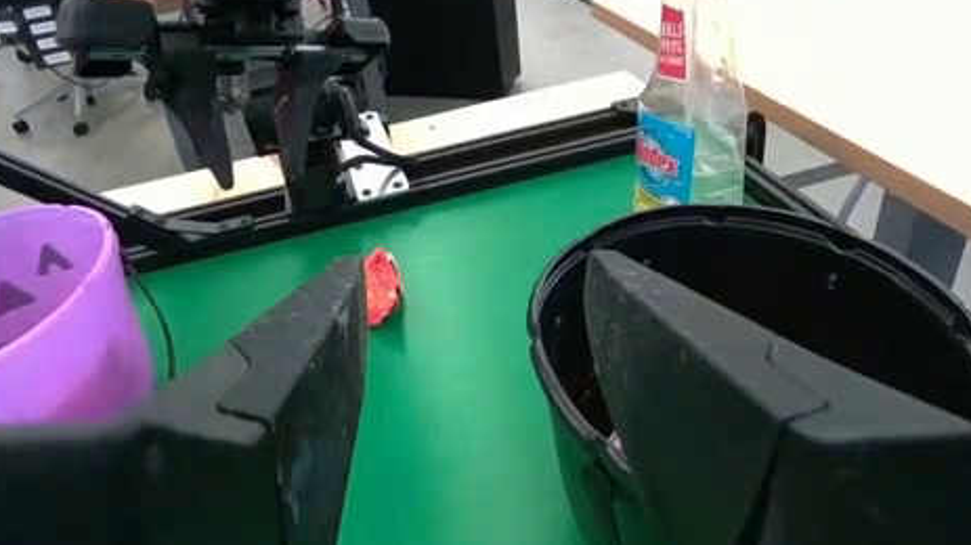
Is the strip of image to the left of the black bucket @ [793, 273] narrower than the strip to its right?
No
Which way should the purple bucket @ [24, 369] slide to get farther from the centre of the photo, right or left?
Left
